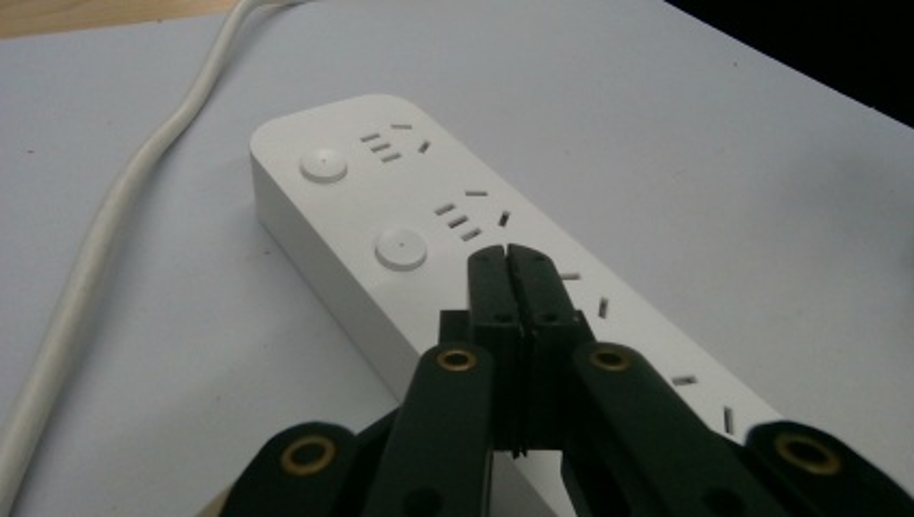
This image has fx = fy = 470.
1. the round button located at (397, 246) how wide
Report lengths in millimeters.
I'd say 14 mm.
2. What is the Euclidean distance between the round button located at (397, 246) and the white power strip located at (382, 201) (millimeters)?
approx 21 mm
